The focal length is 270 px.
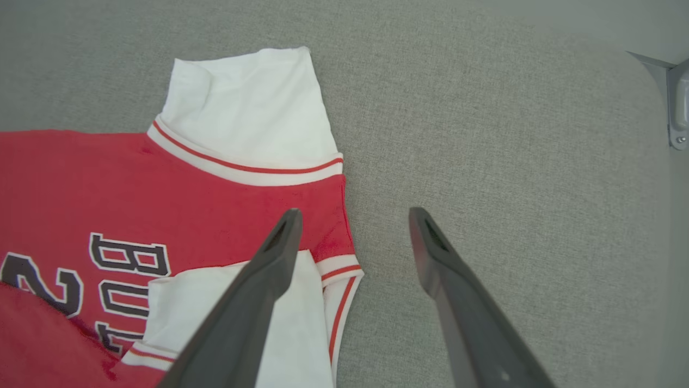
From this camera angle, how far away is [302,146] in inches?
8.30

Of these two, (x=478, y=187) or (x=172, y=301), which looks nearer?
(x=172, y=301)

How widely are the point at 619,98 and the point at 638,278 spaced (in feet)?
0.545

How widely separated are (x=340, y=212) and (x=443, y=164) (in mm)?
93

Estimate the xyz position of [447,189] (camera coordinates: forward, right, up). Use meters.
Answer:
(0.215, 0.083, 0.003)

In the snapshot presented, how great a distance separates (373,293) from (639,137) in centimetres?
28.7

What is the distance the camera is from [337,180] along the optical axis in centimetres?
20.5

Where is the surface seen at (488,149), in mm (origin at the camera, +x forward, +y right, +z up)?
(224, 121, 37)

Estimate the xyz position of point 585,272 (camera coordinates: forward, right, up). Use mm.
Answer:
(210, 194, -63)

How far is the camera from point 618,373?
199 mm

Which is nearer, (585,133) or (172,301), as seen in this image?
(172,301)

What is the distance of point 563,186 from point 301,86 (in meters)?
0.233

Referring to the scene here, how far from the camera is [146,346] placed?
18.7cm

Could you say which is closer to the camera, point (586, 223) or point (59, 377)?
point (59, 377)

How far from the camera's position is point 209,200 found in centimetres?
20.6

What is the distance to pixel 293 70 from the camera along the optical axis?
219 mm

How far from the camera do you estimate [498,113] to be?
0.231m

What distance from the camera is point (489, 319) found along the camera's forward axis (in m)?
0.061

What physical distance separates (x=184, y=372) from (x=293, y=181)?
162 mm

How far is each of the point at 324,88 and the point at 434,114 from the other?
9.6 centimetres

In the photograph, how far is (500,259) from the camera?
0.207 meters
